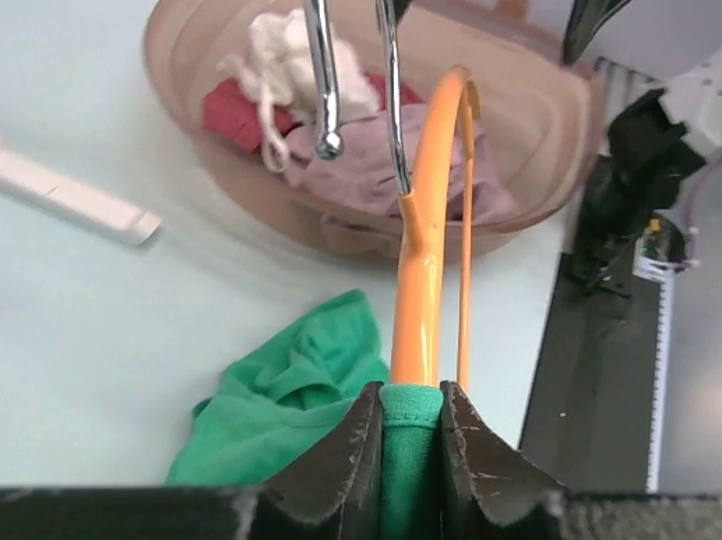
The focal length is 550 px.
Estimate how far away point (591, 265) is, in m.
0.577
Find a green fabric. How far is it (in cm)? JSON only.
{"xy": [289, 392], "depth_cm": 40.8}
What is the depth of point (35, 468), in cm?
38.8
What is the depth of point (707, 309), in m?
0.591
